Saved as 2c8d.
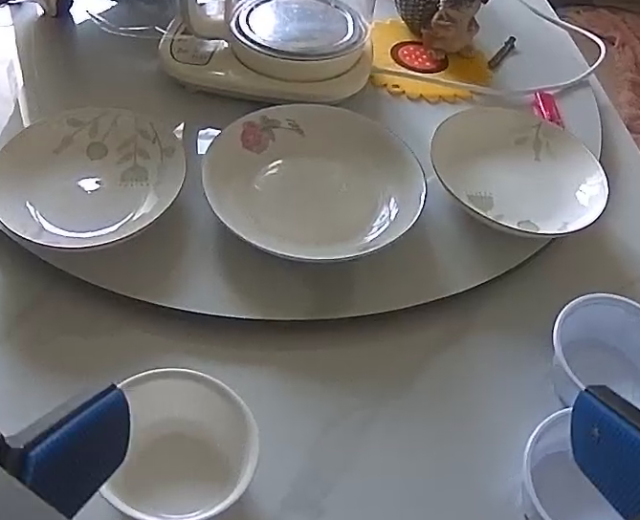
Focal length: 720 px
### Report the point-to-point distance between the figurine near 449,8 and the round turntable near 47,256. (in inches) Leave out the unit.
20.6

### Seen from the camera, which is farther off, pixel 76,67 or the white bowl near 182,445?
pixel 76,67

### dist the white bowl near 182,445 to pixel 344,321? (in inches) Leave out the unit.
6.9

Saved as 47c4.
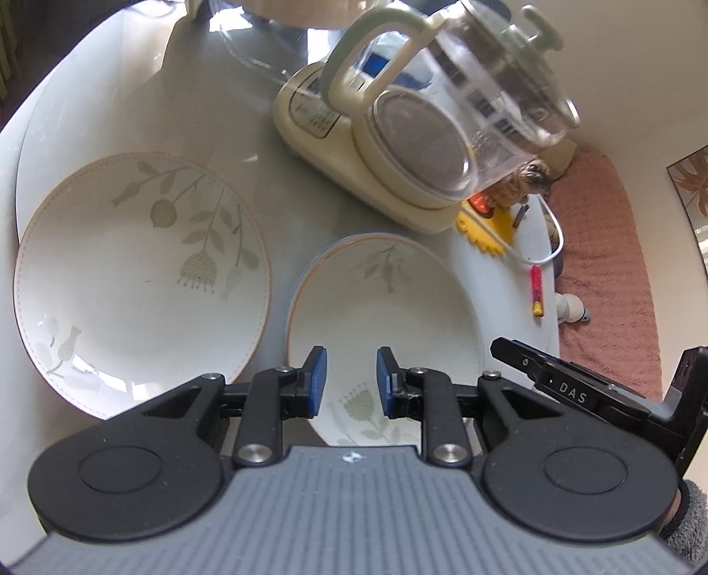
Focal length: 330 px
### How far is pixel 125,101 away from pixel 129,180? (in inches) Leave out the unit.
4.3

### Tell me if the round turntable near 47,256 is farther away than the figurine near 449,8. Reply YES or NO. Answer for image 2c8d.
NO

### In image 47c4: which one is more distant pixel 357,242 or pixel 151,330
pixel 357,242

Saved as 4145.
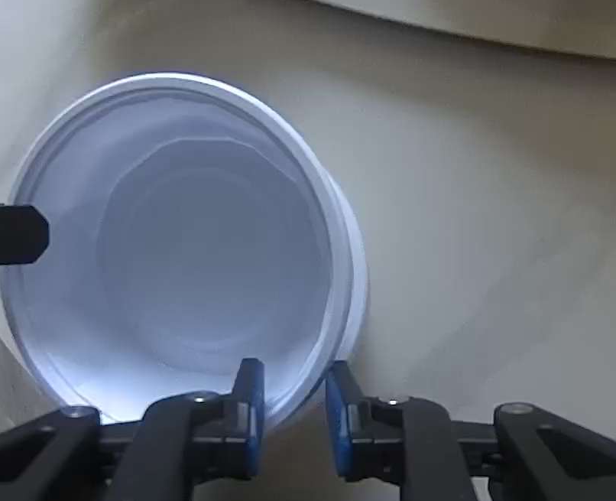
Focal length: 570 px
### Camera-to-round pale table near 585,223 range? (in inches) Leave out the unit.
8.5

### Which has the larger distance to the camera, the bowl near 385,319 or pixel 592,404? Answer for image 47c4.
bowl near 385,319

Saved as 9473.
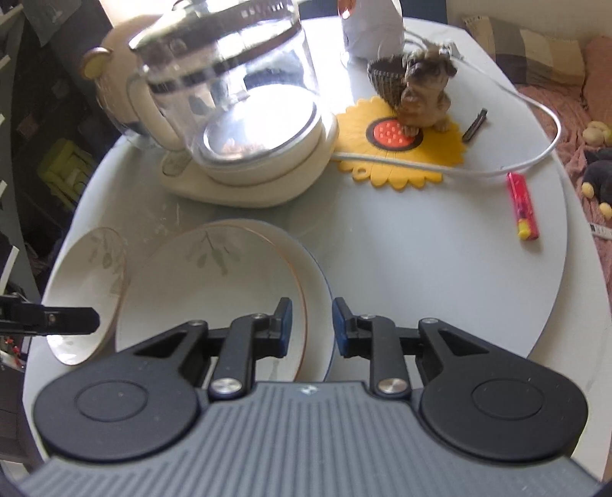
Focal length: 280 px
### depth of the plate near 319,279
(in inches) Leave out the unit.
8.1

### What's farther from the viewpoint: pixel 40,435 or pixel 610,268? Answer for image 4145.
pixel 610,268

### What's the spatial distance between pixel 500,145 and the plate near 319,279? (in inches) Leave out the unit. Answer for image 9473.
11.1

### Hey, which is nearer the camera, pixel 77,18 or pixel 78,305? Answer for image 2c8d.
pixel 78,305

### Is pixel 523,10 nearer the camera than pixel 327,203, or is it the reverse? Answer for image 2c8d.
pixel 327,203

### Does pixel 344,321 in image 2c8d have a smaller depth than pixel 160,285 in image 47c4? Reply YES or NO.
NO

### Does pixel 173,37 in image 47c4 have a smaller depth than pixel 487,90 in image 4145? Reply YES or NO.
NO

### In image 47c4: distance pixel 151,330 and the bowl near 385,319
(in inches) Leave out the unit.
7.5

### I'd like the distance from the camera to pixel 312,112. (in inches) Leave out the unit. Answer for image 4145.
10.0

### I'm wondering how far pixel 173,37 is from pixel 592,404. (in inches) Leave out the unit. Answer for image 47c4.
20.2

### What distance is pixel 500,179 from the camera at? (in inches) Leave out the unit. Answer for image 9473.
10.1

